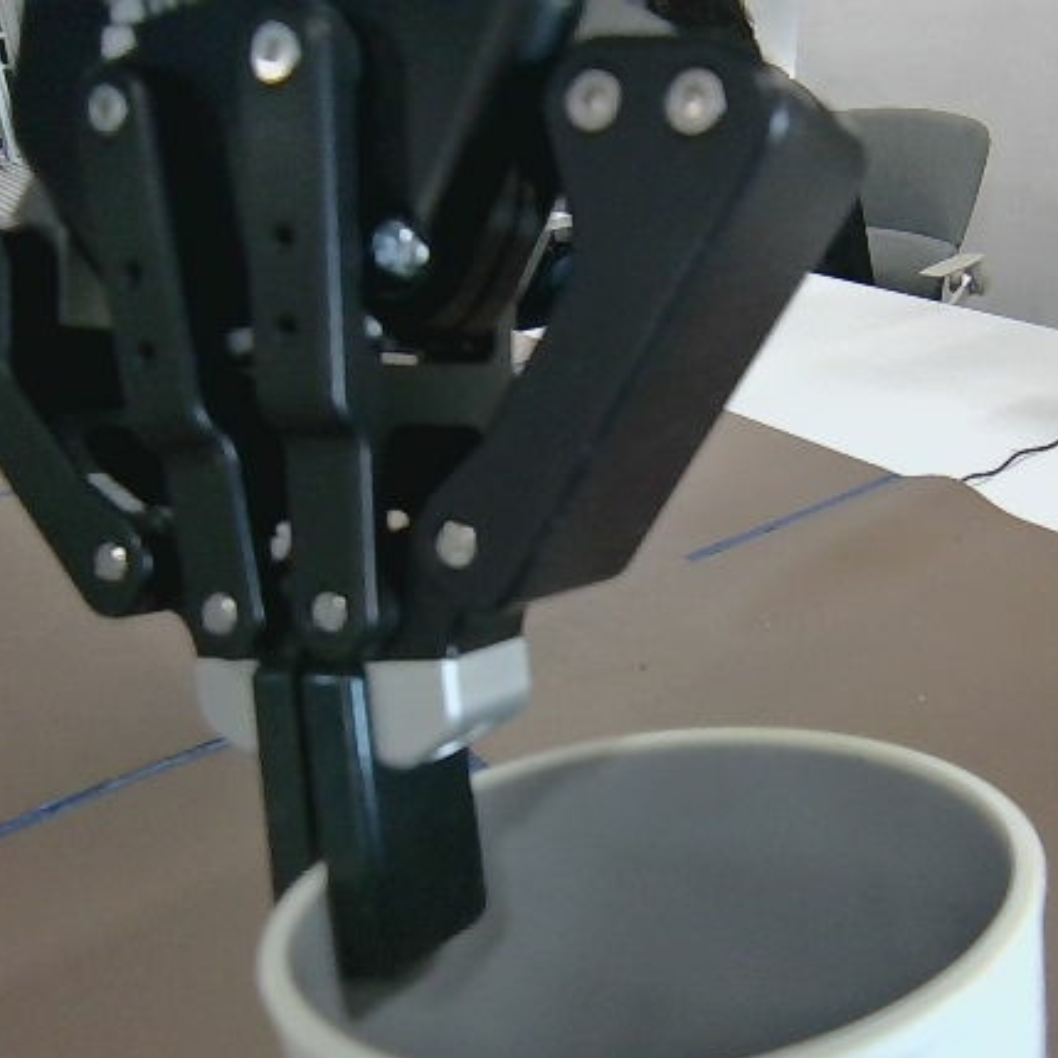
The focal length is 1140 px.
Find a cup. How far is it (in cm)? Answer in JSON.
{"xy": [750, 963], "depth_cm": 17.2}
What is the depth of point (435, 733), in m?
0.14
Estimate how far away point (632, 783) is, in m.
0.17
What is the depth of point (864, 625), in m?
0.62
